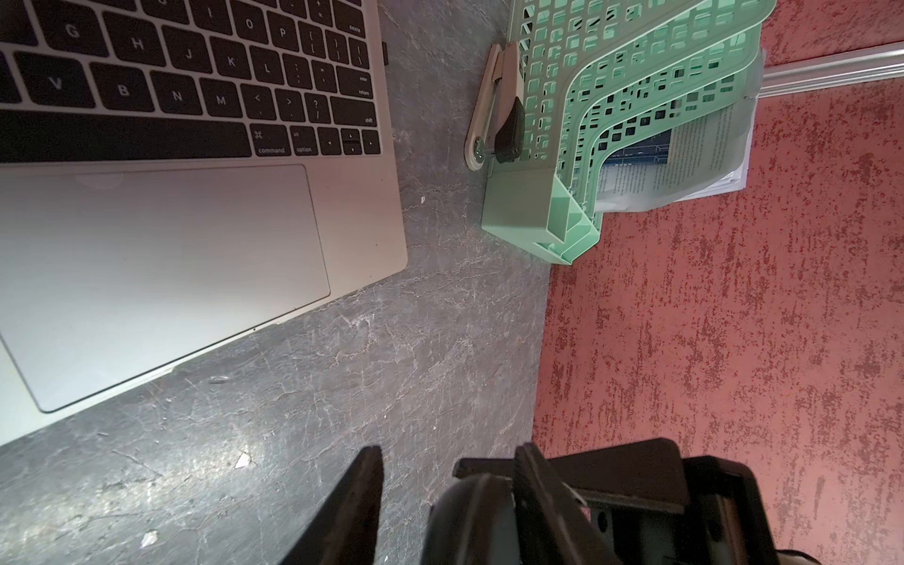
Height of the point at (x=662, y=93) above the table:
17.7cm
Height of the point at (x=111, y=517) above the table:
0.0cm
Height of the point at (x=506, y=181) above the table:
2.9cm
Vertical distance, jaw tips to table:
16.1cm
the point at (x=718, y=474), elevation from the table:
23.2cm
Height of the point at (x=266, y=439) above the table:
0.0cm
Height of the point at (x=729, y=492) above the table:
23.6cm
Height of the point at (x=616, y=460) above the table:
20.1cm
